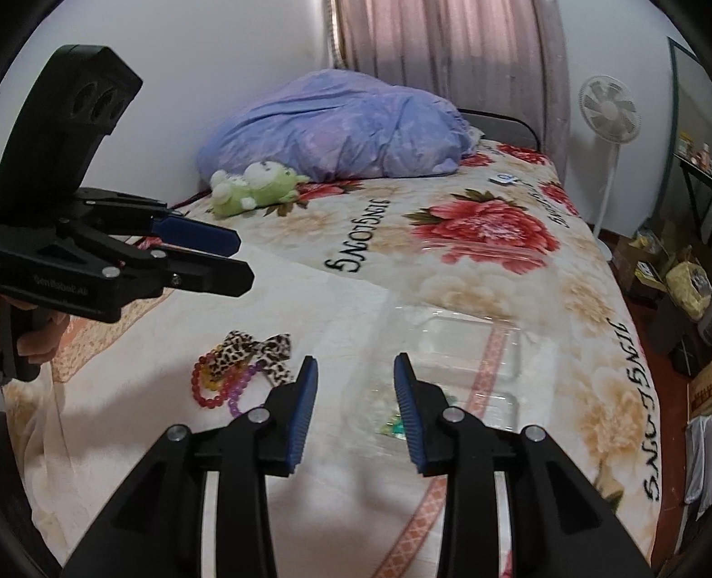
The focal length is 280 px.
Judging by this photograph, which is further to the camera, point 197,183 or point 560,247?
point 197,183

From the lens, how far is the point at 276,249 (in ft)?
1.466

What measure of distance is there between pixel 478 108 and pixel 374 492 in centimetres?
157.6

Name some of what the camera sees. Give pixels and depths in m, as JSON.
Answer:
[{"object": "leopard-print bow", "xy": [261, 348], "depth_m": 0.286}]

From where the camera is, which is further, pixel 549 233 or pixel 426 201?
pixel 426 201

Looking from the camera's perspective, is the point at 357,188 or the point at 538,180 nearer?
the point at 357,188

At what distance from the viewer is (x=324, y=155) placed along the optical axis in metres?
0.671

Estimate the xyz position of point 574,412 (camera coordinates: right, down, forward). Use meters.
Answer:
(0.206, 0.115, 0.181)

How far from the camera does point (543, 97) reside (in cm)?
89.0

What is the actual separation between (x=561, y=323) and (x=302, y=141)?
71.4 cm

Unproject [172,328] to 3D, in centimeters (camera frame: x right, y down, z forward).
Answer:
(-26.1, 5.5, 33.1)

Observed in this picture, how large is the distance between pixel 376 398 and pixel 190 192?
924 mm

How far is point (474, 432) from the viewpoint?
0.219 feet

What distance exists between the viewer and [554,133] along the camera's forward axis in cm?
95.0

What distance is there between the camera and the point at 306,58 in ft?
3.401

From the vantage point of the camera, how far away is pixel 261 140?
0.672 metres

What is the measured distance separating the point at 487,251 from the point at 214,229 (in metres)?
0.374

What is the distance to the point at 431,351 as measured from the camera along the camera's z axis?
0.881ft
